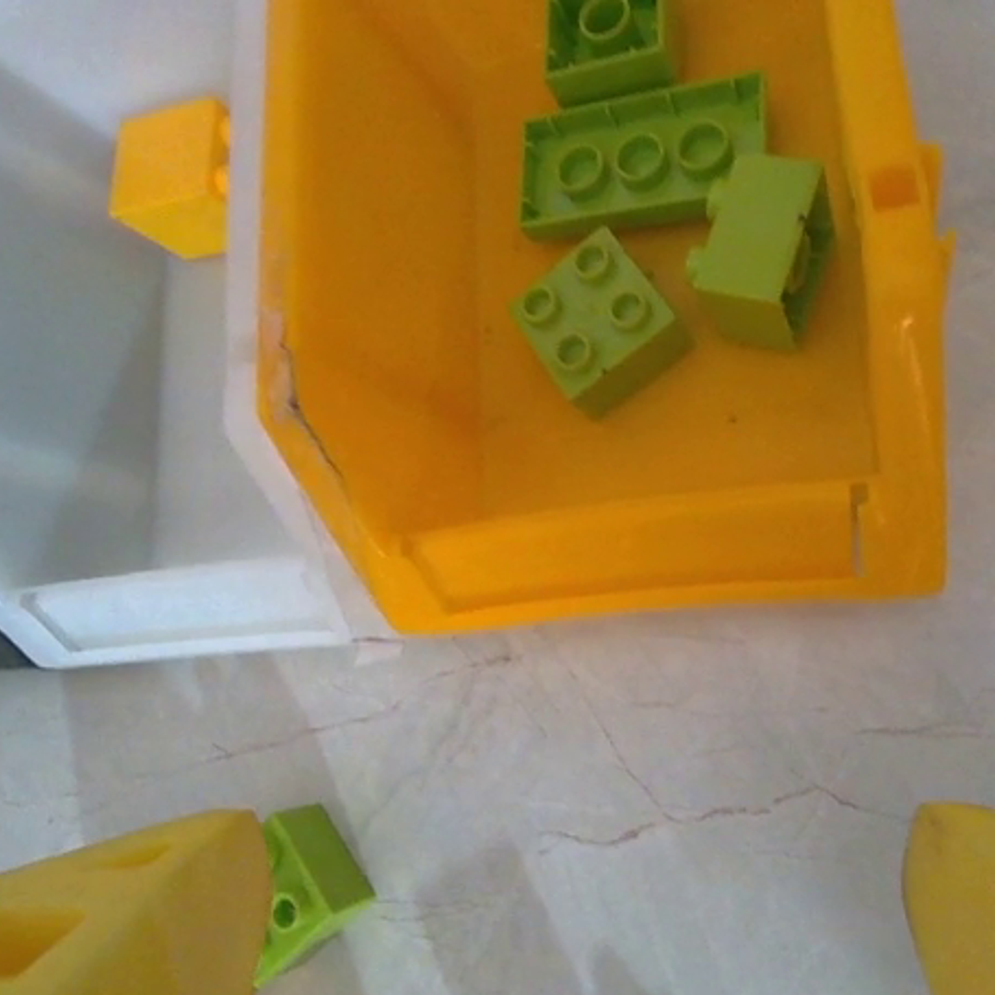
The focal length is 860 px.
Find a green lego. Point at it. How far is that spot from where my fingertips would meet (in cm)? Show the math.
Where the fingertips would meet: pixel (583, 851), depth ≈ 9.3 cm
Green lego: pixel (757, 274), depth ≈ 17.8 cm
Ahead = object depth - fingertip depth = 17.8 - 9.3 = 8.5 cm
Right of the fingertips ≈ 3.8 cm
Down from the fingertips ≈ -8.8 cm
Distance = sqrt(ahead^2 + right^2 + down^2) = sqrt(8.5^2 + 3.8^2 + (-8.8)^2) = 12.8 cm
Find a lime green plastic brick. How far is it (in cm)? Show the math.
Pixel: (639, 158)
Edges: (523, 180), (764, 140)
Apparent size = sqrt((764 - 523)^2 + (180 - 140)^2) = 244 px
Actual size ≈ 6.3 cm
Distance from the camera = focal length * actual size / apparent size = 860 * 6.3 / 244 = 22.2 cm
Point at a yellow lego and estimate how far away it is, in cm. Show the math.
Pixel: (173, 151)
Edges: (166, 247), (173, 105)
Apparent size = sqrt((173 - 166)^2 + (247 - 105)^2) = 142 px
Actual size ≈ 4.3 cm
Distance from the camera = focal length * actual size / apparent size = 860 * 4.3 / 142 = 26.0 cm
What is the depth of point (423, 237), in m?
0.213
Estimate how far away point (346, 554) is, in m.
0.185
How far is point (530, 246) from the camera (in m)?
0.234
